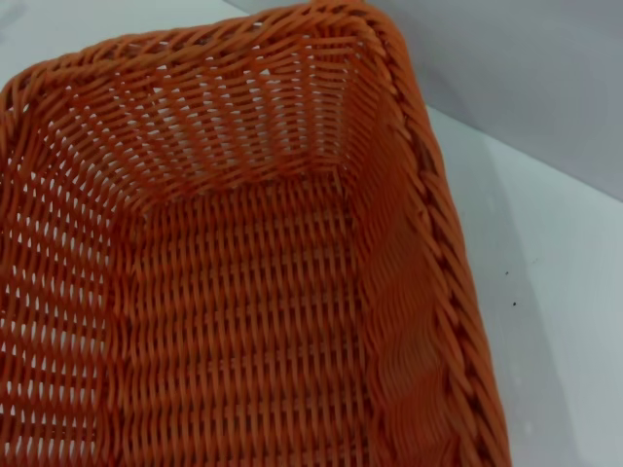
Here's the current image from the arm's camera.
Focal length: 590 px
Input: Say the depth of the point at 120,46. Use centimetres. Reply in plain English.
Output: The estimated depth of the point at 120,46 from the camera is 28.4 cm.
Input: Along the viewing direction, how far away is the orange basket at pixel 225,311, in centimetres? Reply in plain English.
Output: The depth of the orange basket at pixel 225,311 is 32.3 cm.
Input: Could you estimate how far the point at 577,25 is from the camera, in centimetres? Reply in plain English.
Output: The z-distance from the camera to the point at 577,25 is 23.5 cm.
Input: Which is closest to the camera between the point at 577,389 and the point at 323,286? Reply in plain English.
Output: Measured from the camera, the closer of the point at 577,389 and the point at 323,286 is the point at 577,389.
Input: Which is closest to the camera between the point at 594,88 and the point at 109,282? Reply in plain English.
Output: Between the point at 594,88 and the point at 109,282, the one more in the foreground is the point at 594,88.
Input: Using depth, how far is the orange basket at pixel 225,311 from the point at 120,46, in centimetres? Reply in plain English.
Output: Measured point to point, the orange basket at pixel 225,311 and the point at 120,46 are 14.5 cm apart.
Input: The point at 145,212 is less than 16 cm from camera, true? Yes or no?
Output: No
